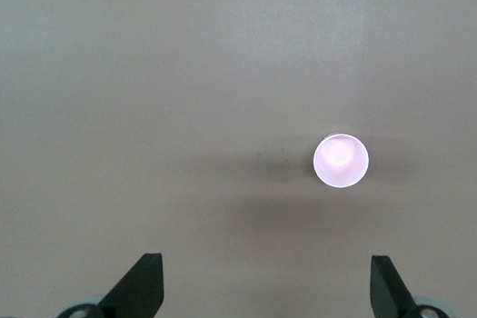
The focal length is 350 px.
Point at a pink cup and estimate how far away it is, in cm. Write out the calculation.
Pixel: (341, 157)
Opposite edges: (313, 160), (368, 160)
Span in the image = 368 - 313 = 55 px
Physical span ≈ 8.1 cm
Distance = focal length * physical span / span in the image = 350 * 8.1 / 55 = 51.5 cm
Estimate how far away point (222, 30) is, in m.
0.56
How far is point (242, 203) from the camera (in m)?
0.59
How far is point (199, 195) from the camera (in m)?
0.59
